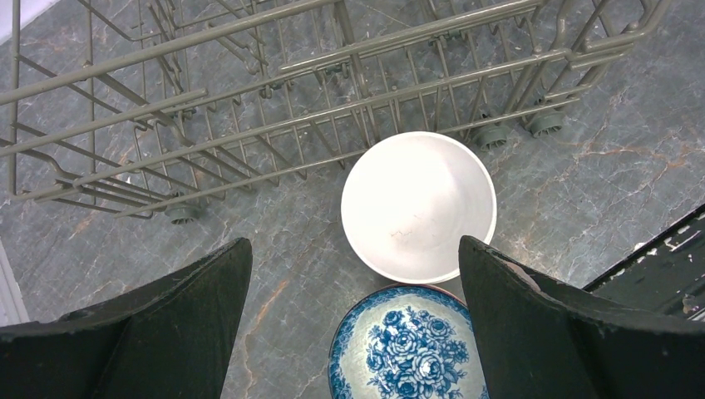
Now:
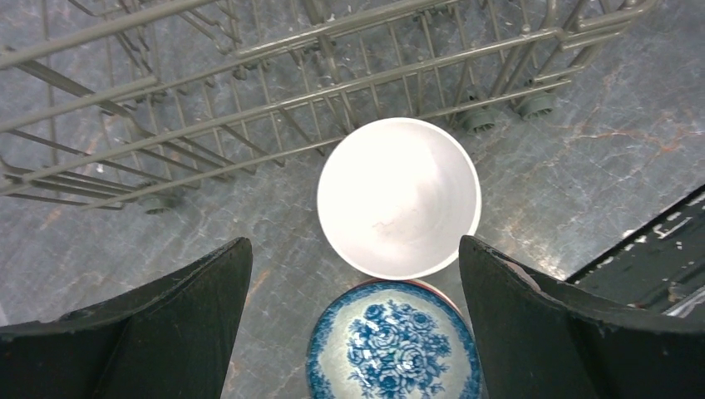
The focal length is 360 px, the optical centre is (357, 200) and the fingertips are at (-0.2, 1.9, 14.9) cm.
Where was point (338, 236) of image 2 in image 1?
[360, 241]
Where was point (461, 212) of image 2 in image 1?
[477, 222]
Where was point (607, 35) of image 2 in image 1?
[612, 56]
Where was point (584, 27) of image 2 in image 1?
[590, 48]
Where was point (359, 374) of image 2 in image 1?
[378, 380]
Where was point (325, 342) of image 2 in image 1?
[346, 346]
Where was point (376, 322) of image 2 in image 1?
[394, 328]
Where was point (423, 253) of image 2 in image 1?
[441, 260]
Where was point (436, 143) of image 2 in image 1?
[453, 156]
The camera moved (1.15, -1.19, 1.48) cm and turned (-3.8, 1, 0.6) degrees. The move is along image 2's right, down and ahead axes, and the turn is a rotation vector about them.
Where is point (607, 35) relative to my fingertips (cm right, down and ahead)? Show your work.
Match in image 1: (612, 56)
Lens distortion: small
Corrected for the turn = (612, 56) rotated by (3.8, -1, -0.6) degrees = (608, 27)
Disparity in y = 27 − 35 = -8 px, too small to triangulate
Depth by eye ≈ 20.4 cm
Right of the camera ≈ 14.3 cm
Down from the camera ≈ -9.5 cm
From the fingertips = (right, down, depth) − fingertips = (14.3, -9.5, 20.4) − (-0.2, 1.9, 14.9) = (14.5, -11.4, 5.5) cm
Between the fingers? no
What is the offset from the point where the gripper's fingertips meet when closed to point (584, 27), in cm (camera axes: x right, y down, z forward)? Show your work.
Match in image 1: (590, 48)
Lens distortion: small
Corrected for the turn = (590, 48) rotated by (3.8, -1, -0.6) degrees = (586, 18)
Disparity in y = 18 − 27 = -9 px, too small to triangulate
Depth by eye ≈ 18.8 cm
Right of the camera ≈ 12.0 cm
Down from the camera ≈ -9.2 cm
From the fingertips = (right, down, depth) − fingertips = (12.0, -9.2, 18.8) − (-0.2, 1.9, 14.9) = (12.2, -11.1, 3.9) cm
Between the fingers? no
